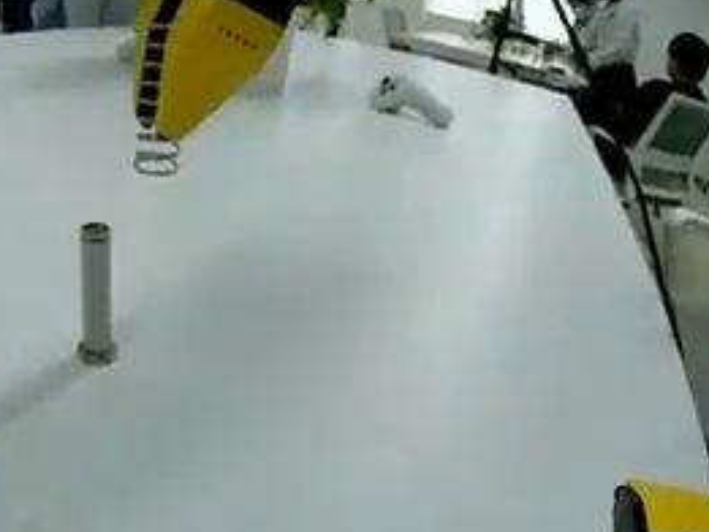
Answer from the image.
Distance from camera to pixel (286,161): does it exceed 30 cm? (Y/N)
Y
Using depth, how far is pixel (183,503) from pixel (560,302)?
about 27 cm
is pixel (218,12) behind pixel (180,454) depth-wise
(Y/N)
N
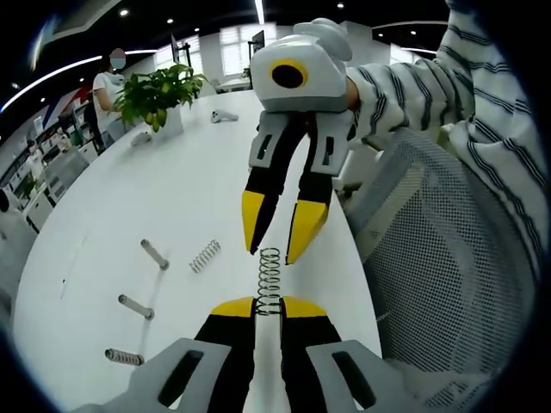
Distance from camera to pixel (124,277): does it exceed 50 cm? (Y/N)
N
Using depth, how far is pixel (355,224) from pixel (263,151)?
about 20 cm
is pixel (342,90) behind pixel (355,224) depth-wise
(Y/N)
N
